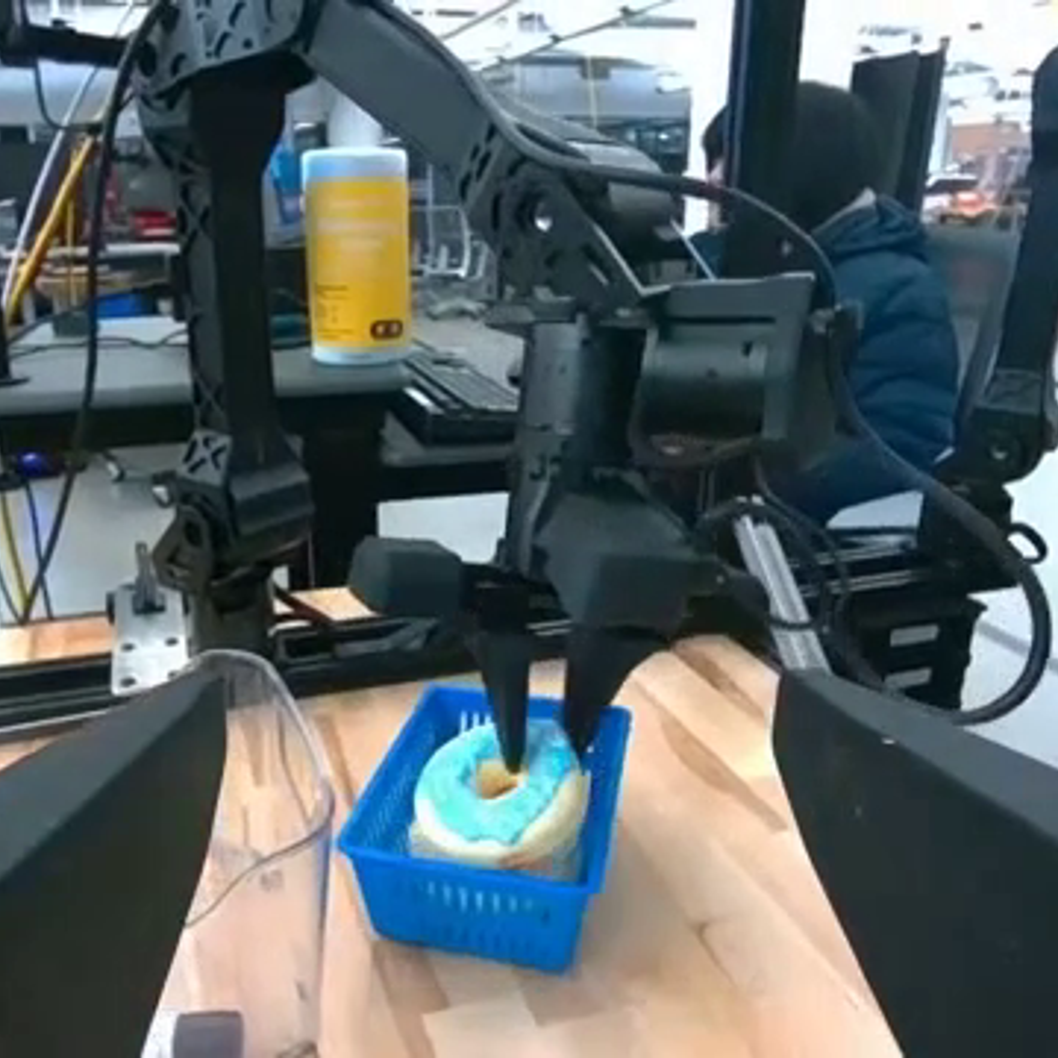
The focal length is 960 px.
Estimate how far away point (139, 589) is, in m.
0.735
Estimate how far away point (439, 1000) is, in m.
0.397
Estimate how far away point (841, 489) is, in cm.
111.5
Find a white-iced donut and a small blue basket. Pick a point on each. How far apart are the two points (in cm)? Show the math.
White-iced donut: pixel (492, 818), depth: about 41.5 cm
Small blue basket: pixel (480, 912), depth: about 40.1 cm
Offset in the image plane: about 3.6 cm
Depth offset = 41.5 - 40.1 = 1.4 cm
Straight-line distance = sqrt(offset in the image plane^2 + depth offset^2) = sqrt(3.6^2 + 1.4^2) = 3.9 cm
